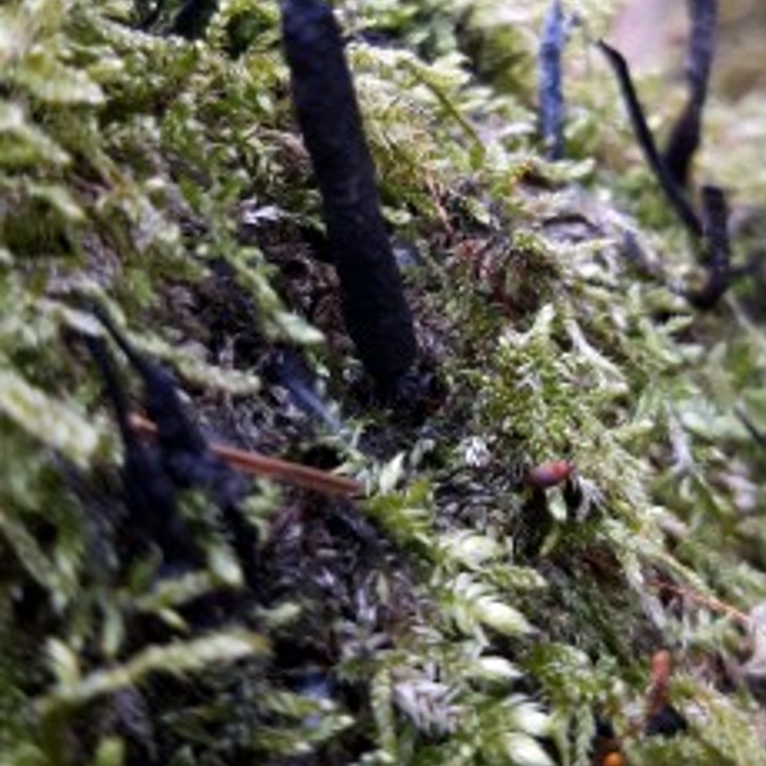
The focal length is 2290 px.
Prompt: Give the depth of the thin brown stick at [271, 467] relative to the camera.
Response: 190 mm.

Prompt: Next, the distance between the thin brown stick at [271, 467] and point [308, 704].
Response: 20 mm.

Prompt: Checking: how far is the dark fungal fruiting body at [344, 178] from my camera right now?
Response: 196 mm.

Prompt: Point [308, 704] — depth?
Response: 183 mm.

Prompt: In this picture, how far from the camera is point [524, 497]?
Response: 207 mm.

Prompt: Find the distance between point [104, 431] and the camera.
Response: 183 mm.

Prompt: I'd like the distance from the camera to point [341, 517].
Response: 197 mm.

